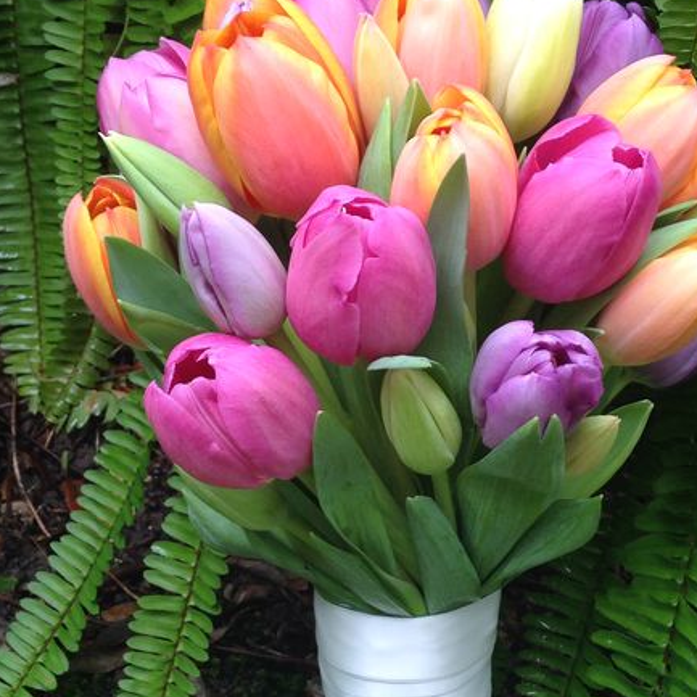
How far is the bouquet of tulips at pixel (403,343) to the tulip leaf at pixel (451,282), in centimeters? 2.2
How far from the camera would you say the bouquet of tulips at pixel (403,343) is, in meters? 0.448
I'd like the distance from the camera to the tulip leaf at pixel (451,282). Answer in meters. 0.450
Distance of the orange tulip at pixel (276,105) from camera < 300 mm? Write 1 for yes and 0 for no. 0
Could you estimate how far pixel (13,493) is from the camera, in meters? 0.701
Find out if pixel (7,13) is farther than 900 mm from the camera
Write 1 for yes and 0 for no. 0
